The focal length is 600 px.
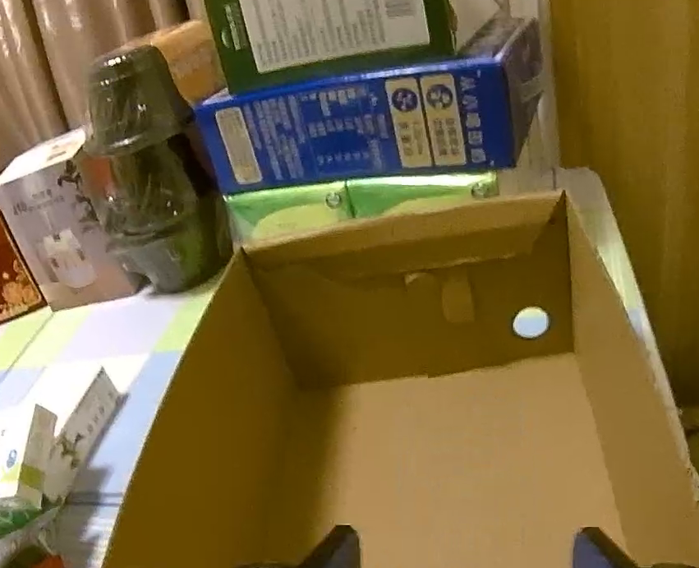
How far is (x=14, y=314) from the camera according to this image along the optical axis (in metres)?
0.730

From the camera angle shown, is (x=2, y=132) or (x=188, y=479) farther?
(x=2, y=132)

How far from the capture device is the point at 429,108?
0.472 metres

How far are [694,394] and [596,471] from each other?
0.621 meters

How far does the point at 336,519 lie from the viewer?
1.160 ft

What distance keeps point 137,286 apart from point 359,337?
36.7 centimetres

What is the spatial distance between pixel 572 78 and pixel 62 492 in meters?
0.639

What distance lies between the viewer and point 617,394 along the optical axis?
0.922 feet

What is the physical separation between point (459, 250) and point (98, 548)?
32.4 centimetres

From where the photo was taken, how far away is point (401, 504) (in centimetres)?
35.2

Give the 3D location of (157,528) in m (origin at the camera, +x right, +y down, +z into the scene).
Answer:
(-0.088, 0.102, 0.247)

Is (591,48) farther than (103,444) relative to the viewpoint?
Yes

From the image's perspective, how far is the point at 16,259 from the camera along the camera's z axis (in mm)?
691

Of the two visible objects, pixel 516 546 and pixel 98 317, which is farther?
pixel 98 317

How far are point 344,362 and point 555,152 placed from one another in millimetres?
383

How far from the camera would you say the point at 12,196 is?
630mm

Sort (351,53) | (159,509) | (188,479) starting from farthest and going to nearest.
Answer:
(351,53)
(188,479)
(159,509)

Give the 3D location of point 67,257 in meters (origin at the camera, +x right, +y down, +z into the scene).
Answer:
(-0.330, -0.042, 0.668)

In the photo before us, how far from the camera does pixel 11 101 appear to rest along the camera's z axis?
165.9 centimetres

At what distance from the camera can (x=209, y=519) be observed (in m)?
0.293

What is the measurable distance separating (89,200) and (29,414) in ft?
0.944

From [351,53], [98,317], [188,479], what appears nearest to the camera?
[188,479]

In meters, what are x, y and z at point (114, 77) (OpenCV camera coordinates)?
(-0.226, -0.199, 0.532)
